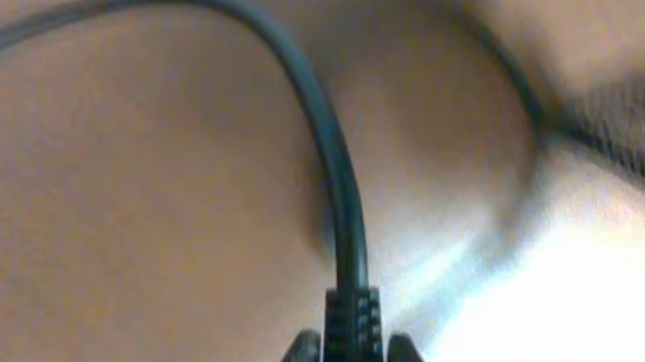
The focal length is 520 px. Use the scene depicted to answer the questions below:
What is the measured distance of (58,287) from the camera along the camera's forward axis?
178 mm

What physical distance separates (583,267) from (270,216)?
18.3cm

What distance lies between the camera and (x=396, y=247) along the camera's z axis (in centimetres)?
23.2

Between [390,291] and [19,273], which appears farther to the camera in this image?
[390,291]

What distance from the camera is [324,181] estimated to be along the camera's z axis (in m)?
0.221

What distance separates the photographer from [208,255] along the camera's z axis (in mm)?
199

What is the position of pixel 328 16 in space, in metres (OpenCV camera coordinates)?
(0.003, -0.076, 0.238)

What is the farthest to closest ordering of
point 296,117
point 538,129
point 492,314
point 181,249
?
point 538,129 → point 492,314 → point 296,117 → point 181,249

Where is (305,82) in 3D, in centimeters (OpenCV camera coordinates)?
(-0.7, -4.3, 22.7)

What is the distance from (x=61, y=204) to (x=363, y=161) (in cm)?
11.9

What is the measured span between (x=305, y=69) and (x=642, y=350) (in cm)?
25.1

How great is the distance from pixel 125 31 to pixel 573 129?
216 millimetres

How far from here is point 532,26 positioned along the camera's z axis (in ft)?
0.966

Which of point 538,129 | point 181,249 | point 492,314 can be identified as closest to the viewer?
point 181,249

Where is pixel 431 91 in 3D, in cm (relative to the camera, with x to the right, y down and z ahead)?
(5.5, -4.5, 25.5)

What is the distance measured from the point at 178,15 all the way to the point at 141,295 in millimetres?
109

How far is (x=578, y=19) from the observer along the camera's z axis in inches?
12.31

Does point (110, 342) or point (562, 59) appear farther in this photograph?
point (562, 59)

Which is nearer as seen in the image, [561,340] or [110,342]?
[110,342]

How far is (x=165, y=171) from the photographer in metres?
0.198

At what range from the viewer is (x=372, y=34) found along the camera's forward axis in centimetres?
24.7

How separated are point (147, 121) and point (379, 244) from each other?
0.353 feet

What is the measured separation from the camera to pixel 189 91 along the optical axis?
207mm
